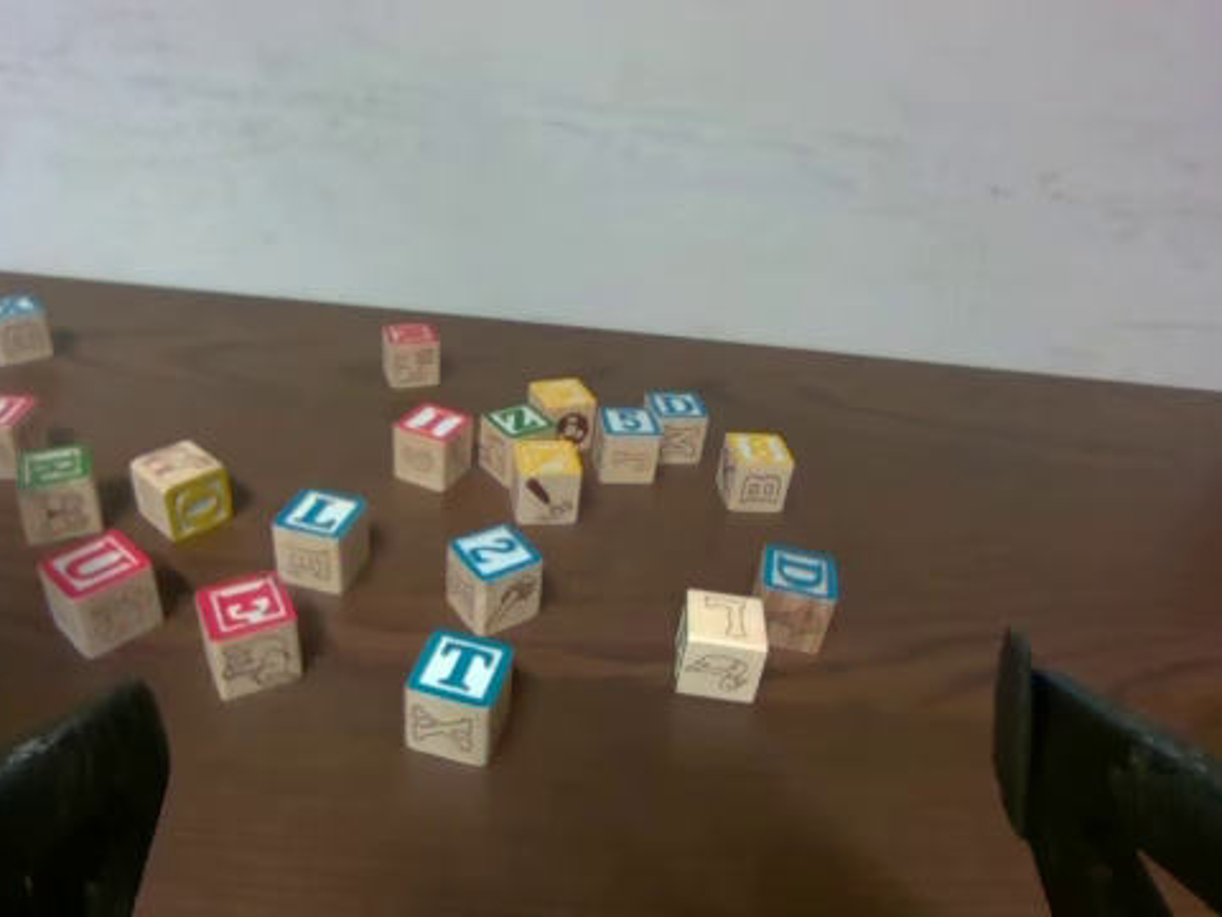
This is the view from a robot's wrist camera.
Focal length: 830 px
[request] Reading the picture like a line of English text, which of the cube at 456,699 or the red-lettered block at 100,584 would you reach last?
[reply] the cube
[request] If the camera rolled a full turn around its lens axis, which side of the image would the red-lettered block at 100,584 be on, left or right?
[reply] left
